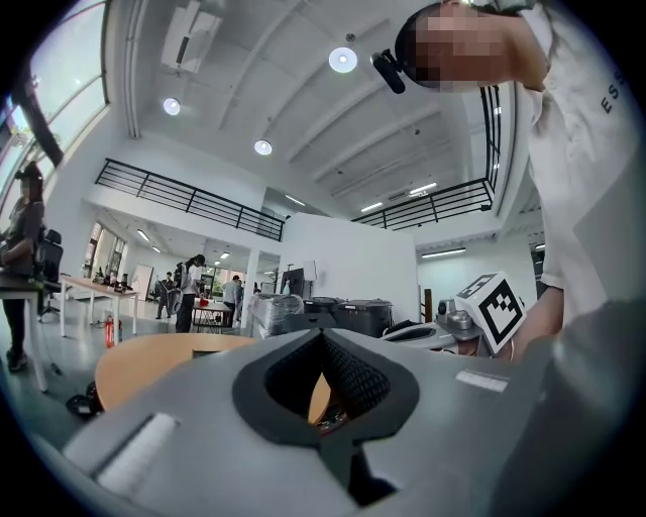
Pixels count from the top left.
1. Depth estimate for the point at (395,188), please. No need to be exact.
6.4m.
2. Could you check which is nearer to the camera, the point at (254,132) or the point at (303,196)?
The point at (254,132).
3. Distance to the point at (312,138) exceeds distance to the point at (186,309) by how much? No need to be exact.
2.4m.
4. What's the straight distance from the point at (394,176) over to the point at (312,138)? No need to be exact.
3.7m.
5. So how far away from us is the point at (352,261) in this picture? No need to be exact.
2.7m.
